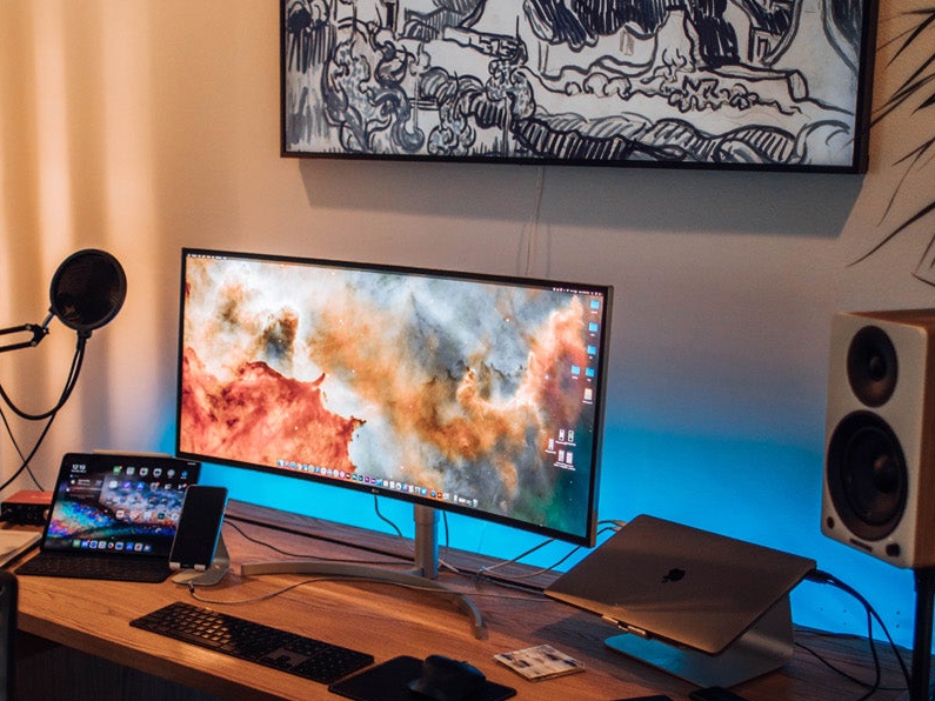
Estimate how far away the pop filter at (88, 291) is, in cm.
288.7
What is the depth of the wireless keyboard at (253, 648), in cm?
226.6
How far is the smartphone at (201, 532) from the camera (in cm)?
261.5
